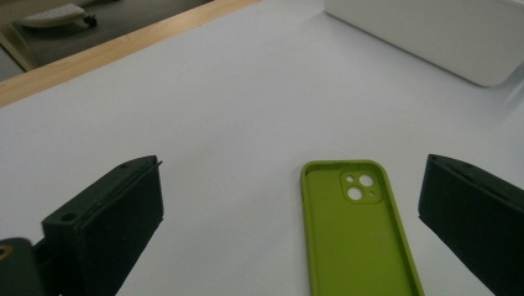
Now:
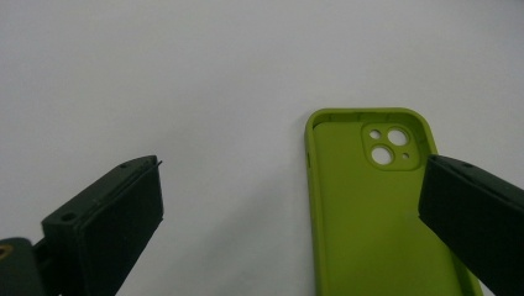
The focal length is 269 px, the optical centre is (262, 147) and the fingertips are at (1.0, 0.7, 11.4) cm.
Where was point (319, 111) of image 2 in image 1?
[309, 163]
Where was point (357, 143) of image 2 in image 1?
[337, 185]
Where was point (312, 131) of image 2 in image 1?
[304, 177]
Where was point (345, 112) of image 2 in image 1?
[328, 163]
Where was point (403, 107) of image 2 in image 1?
[368, 159]
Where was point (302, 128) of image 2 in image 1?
[297, 175]
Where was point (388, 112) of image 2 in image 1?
[358, 163]
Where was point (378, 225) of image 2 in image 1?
[353, 242]
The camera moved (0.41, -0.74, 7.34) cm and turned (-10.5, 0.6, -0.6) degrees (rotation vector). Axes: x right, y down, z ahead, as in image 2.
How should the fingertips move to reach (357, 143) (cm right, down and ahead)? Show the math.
In image 1: (337, 185)
Lens distortion: small
Without the rotation = (337, 185) rotated by (10.5, -0.6, 0.6) degrees = (333, 136)
Disparity in x = 333 − 357 = -24 px
Pixels from centre = 333 − 262 = 71 px
Depth = (focal length × move right − pixels from centre × move ahead) / disparity = (269 × 0.41 − 71 × 7.34) / (-24) = (110.29 − 521.14) / (-24) = -410.85 / (-24) = 17.1 cm
Right of the camera = (x − centre x) × depth / focal length = (357 − 262) × 17.1 / 269 = 6.0 cm
Down from the camera = (y − centre y) × depth / focal length = (143 − 147) × 17.1 / 269 = -0.3 cm
Offset = (right, down, depth) − fingertips = (6.0, -0.3, 17.1) − (1.0, 0.7, 11.4) = (5.0, -1.0, 5.7) cm
Between the fingers? no
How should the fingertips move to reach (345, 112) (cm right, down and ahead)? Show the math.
In image 1: (328, 163)
Lens distortion: small
Without the rotation = (328, 163) rotated by (10.5, -0.6, 0.6) degrees = (325, 114)
Disparity in x = 325 − 345 = -20 px
Pixels from centre = 325 − 262 = 63 px
Depth = (focal length × move right − pixels from centre × move ahead) / disparity = (269 × 0.41 − 63 × 7.34) / (-20) = (110.29 − 462.42) / (-20) = -352.13 / (-20) = 17.6 cm
Right of the camera = (x − centre x) × depth / focal length = (345 − 262) × 17.6 / 269 = 5.4 cm
Down from the camera = (y − centre y) × depth / focal length = (112 − 147) × 17.6 / 269 = -2.3 cm
Offset = (right, down, depth) − fingertips = (5.4, -2.3, 17.6) − (1.0, 0.7, 11.4) = (4.4, -3.0, 6.2) cm
Between the fingers? no
